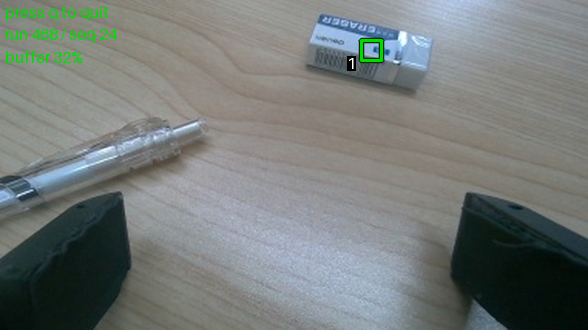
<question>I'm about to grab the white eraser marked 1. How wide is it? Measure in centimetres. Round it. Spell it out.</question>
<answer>two centimetres</answer>
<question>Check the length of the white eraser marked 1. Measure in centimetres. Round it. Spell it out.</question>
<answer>four centimetres</answer>
